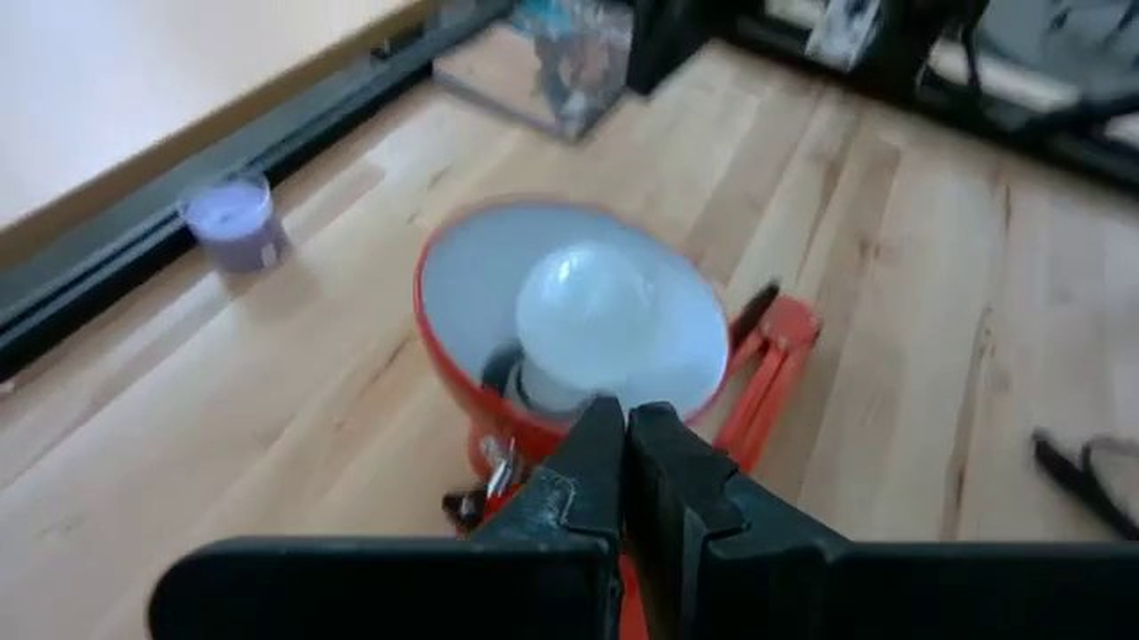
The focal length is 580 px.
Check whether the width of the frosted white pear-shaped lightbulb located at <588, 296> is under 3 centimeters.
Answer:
no
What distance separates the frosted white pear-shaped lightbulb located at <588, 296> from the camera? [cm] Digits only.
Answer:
21.3
